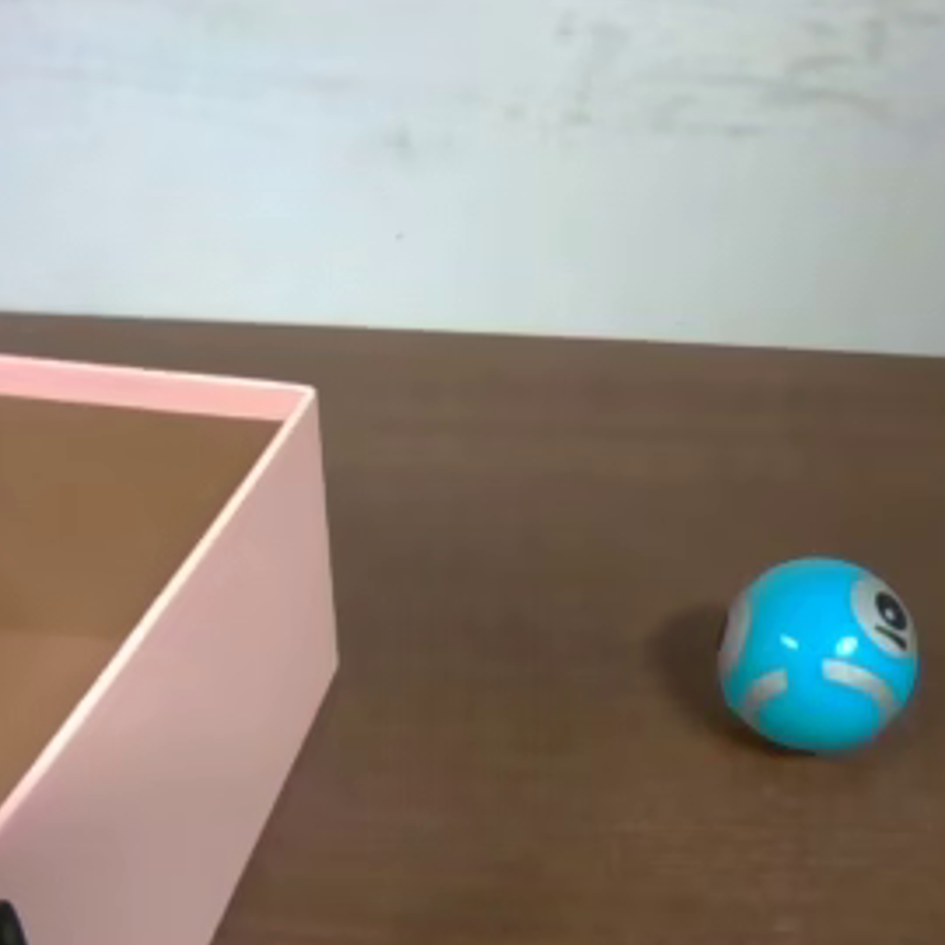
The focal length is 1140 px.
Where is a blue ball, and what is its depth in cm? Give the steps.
Position in the image: (820, 642)
Opposite edges: (730, 626), (913, 687)
Apparent size = √((913 - 730)² + (687 - 626)²) = 193 px
Real size ≈ 5.6 cm
Depth = focal length × real size / apparent size = 1140 × 5.6 / 193 = 33.1 cm
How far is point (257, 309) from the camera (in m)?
0.613
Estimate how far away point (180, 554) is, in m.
0.360
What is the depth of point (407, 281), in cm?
60.5
